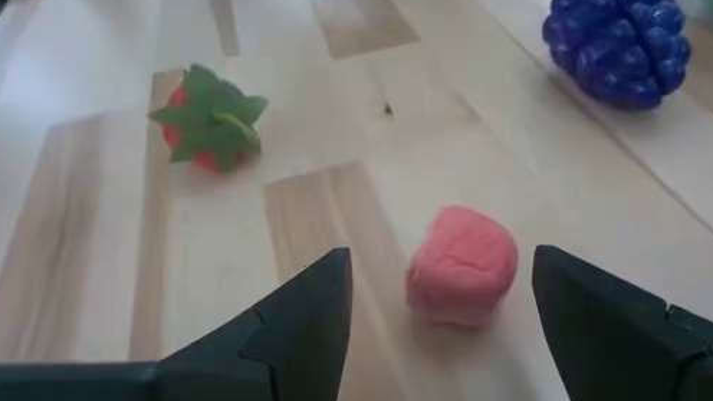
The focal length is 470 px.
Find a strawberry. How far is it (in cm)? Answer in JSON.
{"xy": [207, 117], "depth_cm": 16.4}
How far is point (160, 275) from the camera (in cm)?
14.7
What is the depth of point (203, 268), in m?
0.148
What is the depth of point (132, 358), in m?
0.128
